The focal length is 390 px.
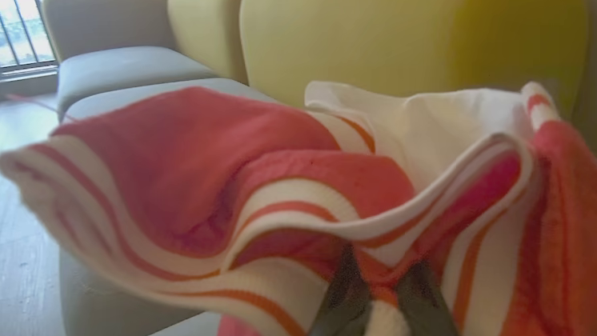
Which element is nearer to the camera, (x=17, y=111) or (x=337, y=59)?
(x=337, y=59)

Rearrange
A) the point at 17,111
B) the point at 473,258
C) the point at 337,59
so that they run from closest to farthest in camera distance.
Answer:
1. the point at 473,258
2. the point at 337,59
3. the point at 17,111

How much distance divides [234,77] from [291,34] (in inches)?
23.35

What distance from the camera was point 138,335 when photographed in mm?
492

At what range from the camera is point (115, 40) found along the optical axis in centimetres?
260.1

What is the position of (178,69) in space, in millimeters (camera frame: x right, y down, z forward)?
(-470, -393, 1765)

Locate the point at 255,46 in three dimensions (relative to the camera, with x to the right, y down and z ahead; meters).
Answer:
(-0.135, -0.405, 1.432)

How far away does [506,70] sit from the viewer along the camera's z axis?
2.021 feet

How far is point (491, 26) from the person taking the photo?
592 millimetres

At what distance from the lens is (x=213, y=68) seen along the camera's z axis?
76.84 inches

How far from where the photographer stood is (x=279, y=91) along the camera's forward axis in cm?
131.3

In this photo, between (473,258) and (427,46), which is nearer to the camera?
(473,258)

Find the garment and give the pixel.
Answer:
[203,151]

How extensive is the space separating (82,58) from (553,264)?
2523mm

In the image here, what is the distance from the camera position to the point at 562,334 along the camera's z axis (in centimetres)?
7.7

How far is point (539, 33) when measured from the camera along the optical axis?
24.05 inches

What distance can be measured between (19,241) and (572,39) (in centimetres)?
158.1

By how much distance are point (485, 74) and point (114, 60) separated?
72.74 inches
